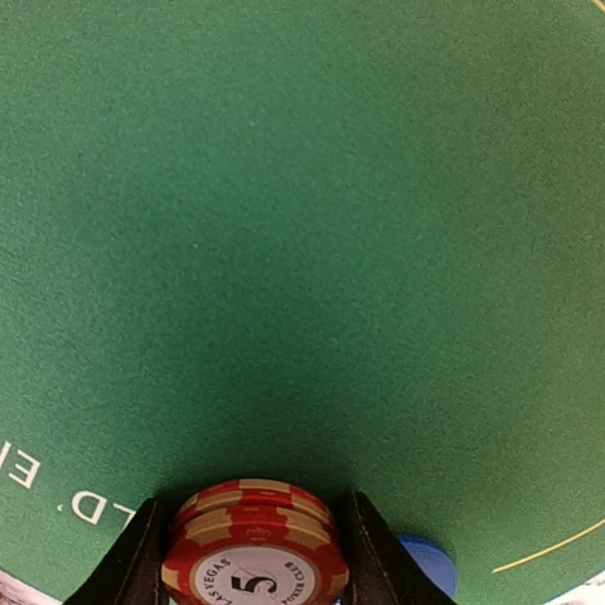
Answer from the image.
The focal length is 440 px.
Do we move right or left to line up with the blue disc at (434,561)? Should be right.
